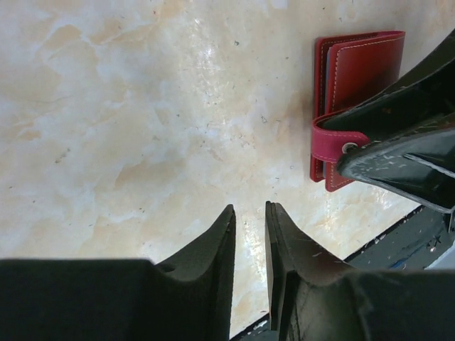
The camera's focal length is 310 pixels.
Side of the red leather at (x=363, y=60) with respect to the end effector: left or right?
Right for the red leather at (x=363, y=60).
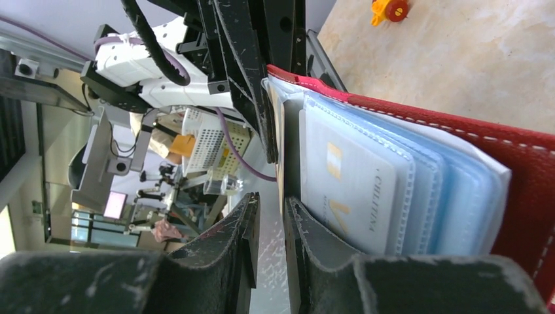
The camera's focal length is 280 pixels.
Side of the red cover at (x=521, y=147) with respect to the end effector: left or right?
Right for the red cover at (x=521, y=147).
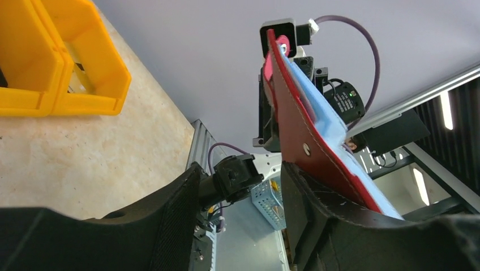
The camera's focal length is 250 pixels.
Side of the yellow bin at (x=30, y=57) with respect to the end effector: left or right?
Left for the yellow bin at (x=30, y=57).
